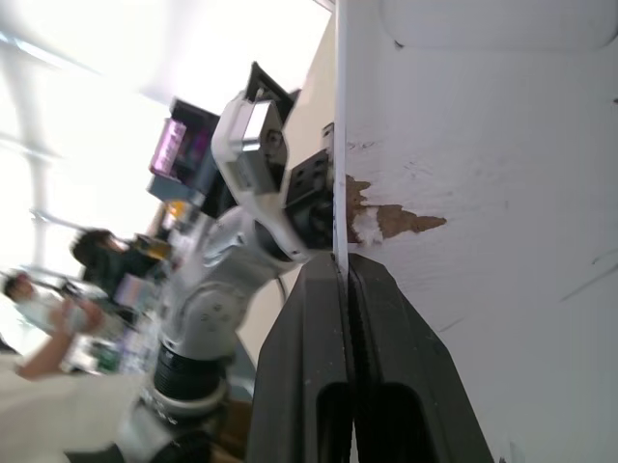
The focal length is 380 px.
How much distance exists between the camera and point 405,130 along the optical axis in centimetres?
13.3

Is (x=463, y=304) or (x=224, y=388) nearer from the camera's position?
(x=463, y=304)

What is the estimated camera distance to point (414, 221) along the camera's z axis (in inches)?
4.82

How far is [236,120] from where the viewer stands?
0.19 metres

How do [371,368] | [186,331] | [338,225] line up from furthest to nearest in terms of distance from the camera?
[186,331], [338,225], [371,368]

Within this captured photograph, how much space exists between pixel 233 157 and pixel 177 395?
0.20 metres

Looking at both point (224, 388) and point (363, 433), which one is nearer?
point (363, 433)

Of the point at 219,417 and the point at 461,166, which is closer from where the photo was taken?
the point at 461,166

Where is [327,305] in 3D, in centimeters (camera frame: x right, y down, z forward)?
(0.4, 1.4, 7.1)

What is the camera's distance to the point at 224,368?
0.971 feet

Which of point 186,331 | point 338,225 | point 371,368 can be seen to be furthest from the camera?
point 186,331

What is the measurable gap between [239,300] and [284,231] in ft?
0.26

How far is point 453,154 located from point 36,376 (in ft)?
3.56

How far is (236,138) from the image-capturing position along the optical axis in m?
0.18

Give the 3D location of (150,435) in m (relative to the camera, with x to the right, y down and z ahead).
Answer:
(-0.111, 0.147, 0.271)

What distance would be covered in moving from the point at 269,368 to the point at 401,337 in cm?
2.3

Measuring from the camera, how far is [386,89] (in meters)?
0.14

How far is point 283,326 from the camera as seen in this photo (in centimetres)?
6.9

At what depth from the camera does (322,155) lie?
220mm

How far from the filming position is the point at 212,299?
264mm

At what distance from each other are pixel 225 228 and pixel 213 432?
0.16 meters

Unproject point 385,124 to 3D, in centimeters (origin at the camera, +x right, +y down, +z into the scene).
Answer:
(2.9, -3.7, 13.4)

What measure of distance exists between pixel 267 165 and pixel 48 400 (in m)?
0.66
